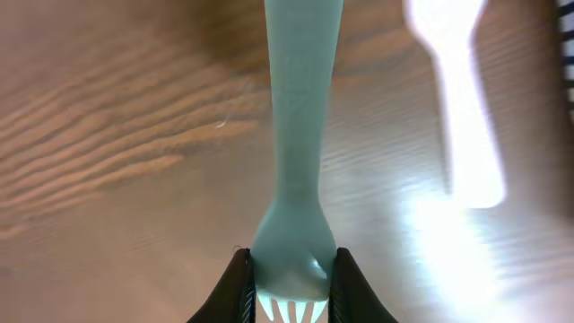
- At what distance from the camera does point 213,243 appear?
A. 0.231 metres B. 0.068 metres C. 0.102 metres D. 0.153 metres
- A
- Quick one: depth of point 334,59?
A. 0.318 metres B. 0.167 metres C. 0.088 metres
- B
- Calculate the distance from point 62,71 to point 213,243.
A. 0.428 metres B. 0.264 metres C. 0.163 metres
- C
